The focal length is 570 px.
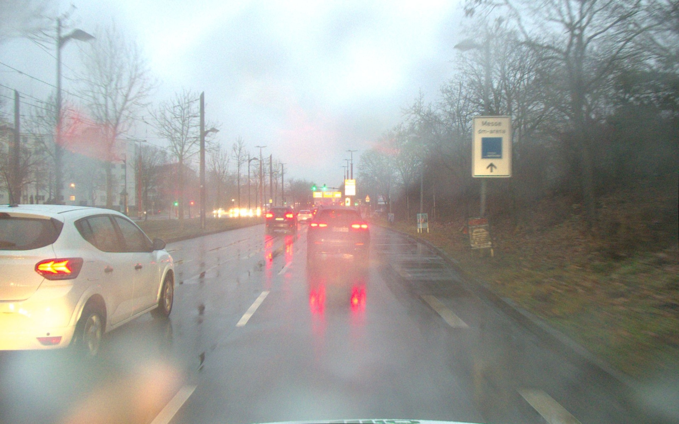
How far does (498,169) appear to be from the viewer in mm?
16577

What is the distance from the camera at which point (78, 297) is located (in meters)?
4.93

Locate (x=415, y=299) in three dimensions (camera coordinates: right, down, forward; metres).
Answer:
(2.04, 2.52, 16.67)

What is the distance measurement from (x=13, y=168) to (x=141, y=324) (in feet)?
8.59

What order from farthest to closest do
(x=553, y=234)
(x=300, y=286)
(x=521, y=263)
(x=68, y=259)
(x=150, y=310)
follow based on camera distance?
(x=553, y=234) → (x=300, y=286) → (x=521, y=263) → (x=150, y=310) → (x=68, y=259)

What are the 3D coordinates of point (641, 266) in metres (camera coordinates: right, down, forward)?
(5.26, 0.99, 10.13)

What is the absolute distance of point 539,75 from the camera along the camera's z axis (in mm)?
16135

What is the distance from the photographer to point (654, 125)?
46.1ft

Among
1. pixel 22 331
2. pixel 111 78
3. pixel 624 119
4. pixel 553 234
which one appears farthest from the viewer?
pixel 111 78

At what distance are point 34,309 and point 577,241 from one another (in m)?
14.3

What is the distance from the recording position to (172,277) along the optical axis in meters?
7.04

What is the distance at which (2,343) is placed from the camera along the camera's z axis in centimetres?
421

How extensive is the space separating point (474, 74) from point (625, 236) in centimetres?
655

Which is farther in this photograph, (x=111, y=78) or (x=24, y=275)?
(x=111, y=78)

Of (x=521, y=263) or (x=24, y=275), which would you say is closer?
(x=24, y=275)

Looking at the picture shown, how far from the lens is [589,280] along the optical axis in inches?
414

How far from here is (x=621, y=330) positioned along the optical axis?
658 cm

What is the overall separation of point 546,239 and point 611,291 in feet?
30.6

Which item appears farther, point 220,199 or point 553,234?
point 220,199

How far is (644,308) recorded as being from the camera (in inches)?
304

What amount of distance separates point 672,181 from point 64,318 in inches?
564

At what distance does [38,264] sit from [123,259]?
171cm

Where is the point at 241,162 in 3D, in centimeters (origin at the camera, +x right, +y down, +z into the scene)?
(-937, -400, 5138)
